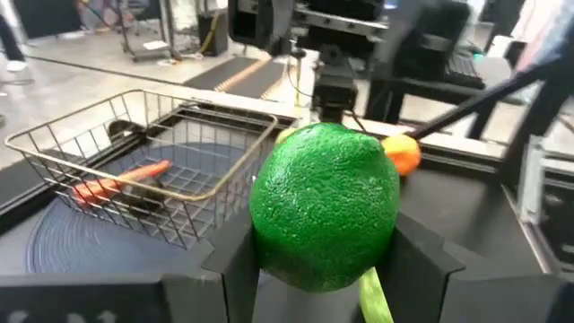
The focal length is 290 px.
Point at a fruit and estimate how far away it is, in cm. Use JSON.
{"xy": [324, 202], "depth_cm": 7.7}
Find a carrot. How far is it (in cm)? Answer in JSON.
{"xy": [92, 191], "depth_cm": 41.8}
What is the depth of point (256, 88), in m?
3.012
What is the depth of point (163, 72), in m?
3.264
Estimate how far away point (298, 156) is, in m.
0.081
